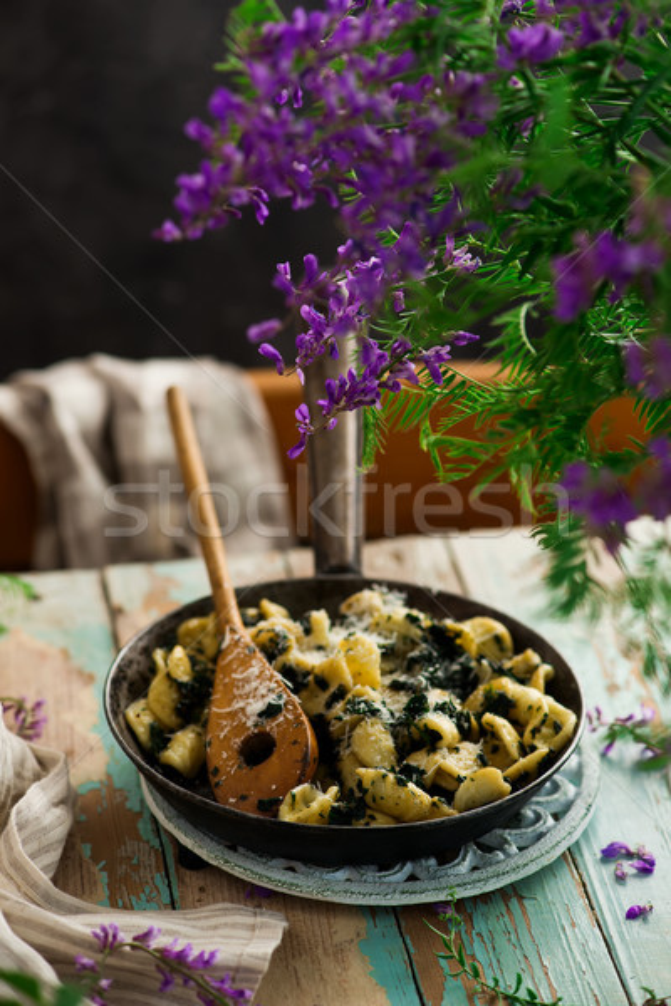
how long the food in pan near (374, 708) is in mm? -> It's 228 mm long.
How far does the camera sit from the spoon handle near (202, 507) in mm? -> It's roughly 1039 mm from the lens.
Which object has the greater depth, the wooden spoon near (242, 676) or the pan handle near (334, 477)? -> Probably the pan handle.
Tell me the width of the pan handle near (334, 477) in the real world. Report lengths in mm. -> That'd be about 32 mm.
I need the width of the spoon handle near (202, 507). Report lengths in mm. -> I'd estimate 15 mm.
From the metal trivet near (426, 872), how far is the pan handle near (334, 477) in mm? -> I'd say 296 mm.
